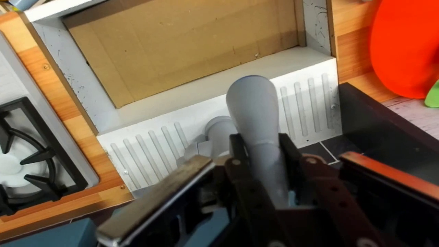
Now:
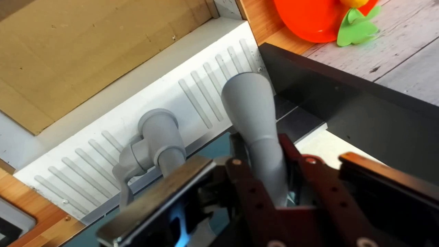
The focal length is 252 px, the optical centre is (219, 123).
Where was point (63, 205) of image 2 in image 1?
[123, 174]
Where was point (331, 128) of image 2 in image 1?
hidden
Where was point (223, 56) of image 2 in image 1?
[302, 85]
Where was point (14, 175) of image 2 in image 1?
[97, 137]
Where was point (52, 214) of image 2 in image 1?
[112, 179]
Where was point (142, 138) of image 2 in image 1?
[206, 139]
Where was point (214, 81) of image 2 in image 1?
[286, 105]
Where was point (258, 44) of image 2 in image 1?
[339, 82]
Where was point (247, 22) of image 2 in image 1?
[334, 59]
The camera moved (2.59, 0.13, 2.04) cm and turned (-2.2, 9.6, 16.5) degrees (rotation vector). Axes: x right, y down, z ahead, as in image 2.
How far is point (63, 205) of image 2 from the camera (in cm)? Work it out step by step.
In image 1: (123, 174)
Lens distortion: small
With the camera's turn undone = (123, 174) rotated by (2.2, -9.6, -16.5) degrees = (92, 201)
Disparity in x = 92 - 63 = 29 px
Pixels from centre = 92 - 219 = -127 px
Depth = (focal length · move right - pixels from centre · move ahead) / disparity = (252 · 2.59 - (-127) · 2.04) / 29 = (652.68 - (-259.08)) / 29 = 911.76 / 29 = 31.4 cm
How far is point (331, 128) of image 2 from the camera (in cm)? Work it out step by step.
In image 1: hidden, so can't triangulate
Depth by eye ≈ 27.3 cm
